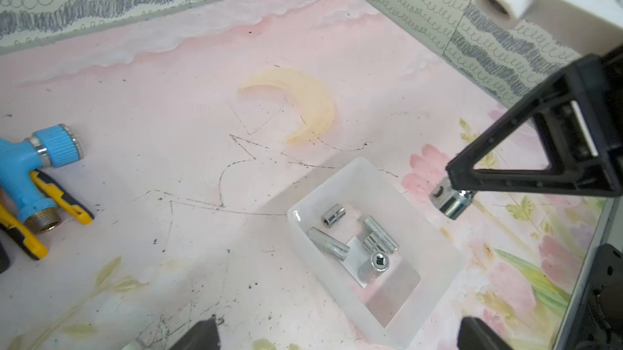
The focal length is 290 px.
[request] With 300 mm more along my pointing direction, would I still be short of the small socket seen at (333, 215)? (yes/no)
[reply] no
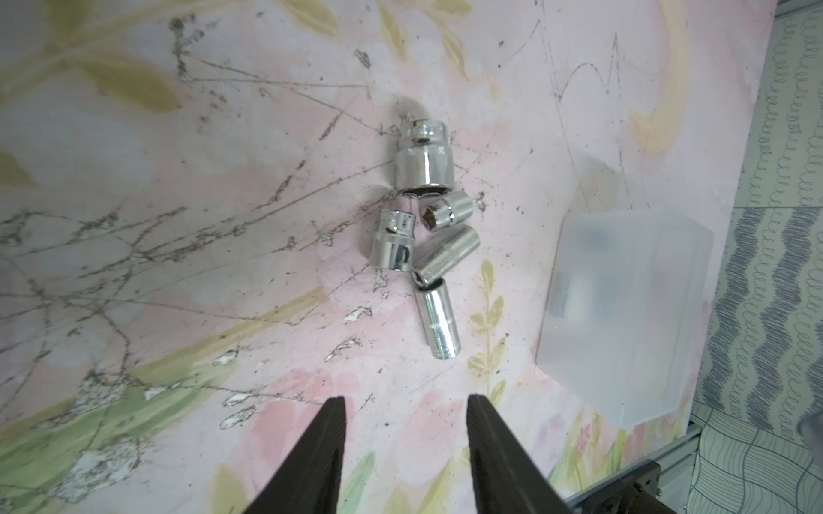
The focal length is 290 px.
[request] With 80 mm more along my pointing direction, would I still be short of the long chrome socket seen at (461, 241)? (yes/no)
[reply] yes
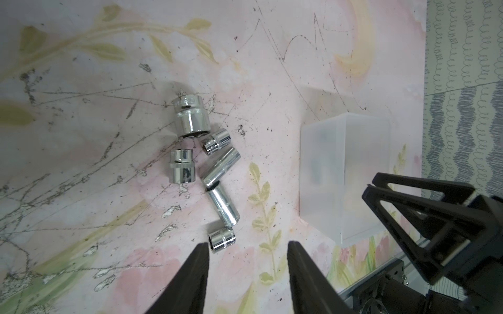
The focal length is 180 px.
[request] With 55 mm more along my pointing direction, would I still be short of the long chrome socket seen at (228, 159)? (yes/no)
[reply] yes
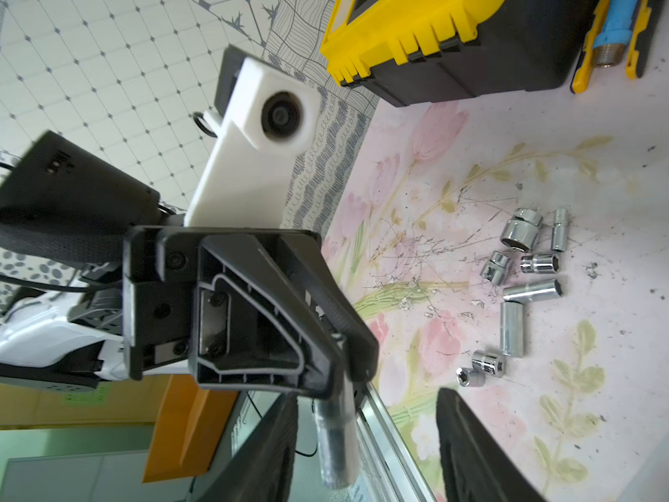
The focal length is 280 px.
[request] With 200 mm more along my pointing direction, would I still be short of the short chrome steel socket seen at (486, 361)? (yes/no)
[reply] no
